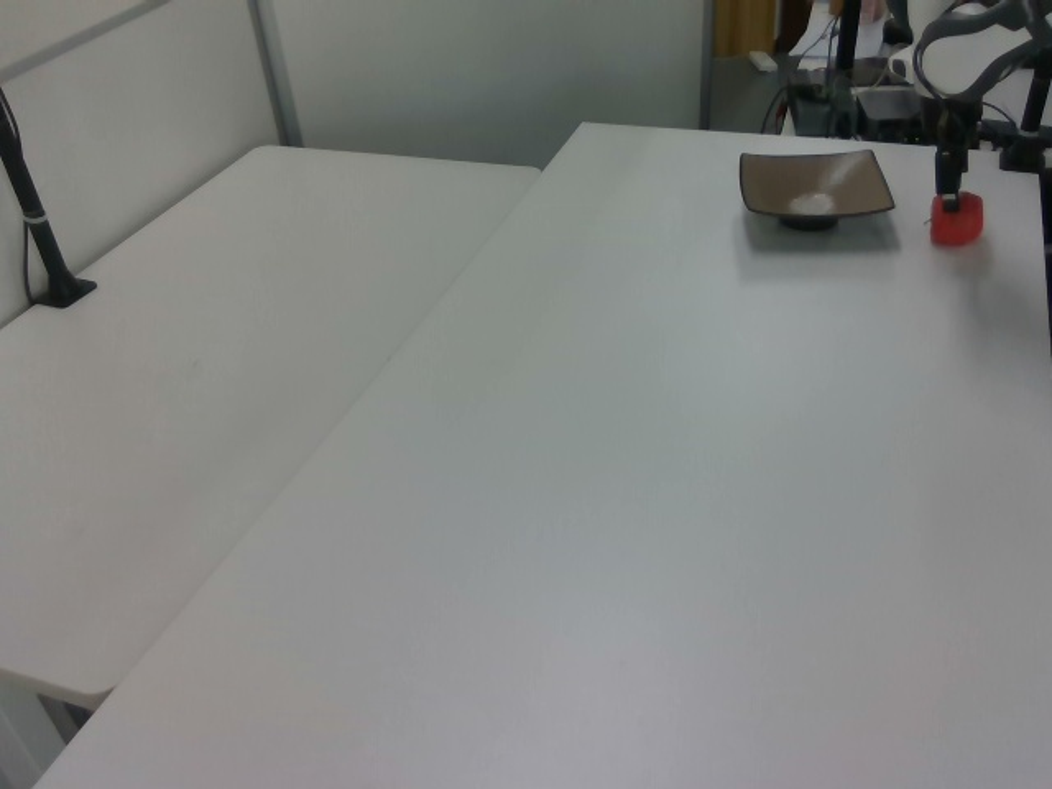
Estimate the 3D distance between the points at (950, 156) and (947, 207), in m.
0.087
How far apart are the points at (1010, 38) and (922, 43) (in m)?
0.108
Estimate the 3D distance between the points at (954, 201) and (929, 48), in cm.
28.2
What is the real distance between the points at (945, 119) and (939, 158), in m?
0.049
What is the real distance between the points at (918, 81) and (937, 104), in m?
0.040
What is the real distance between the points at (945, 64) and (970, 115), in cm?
19.5
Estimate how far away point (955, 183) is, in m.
1.307
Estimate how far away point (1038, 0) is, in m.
1.014
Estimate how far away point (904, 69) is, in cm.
130.5
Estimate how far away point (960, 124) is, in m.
1.287
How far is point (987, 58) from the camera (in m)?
1.083
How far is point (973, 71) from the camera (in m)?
1.100
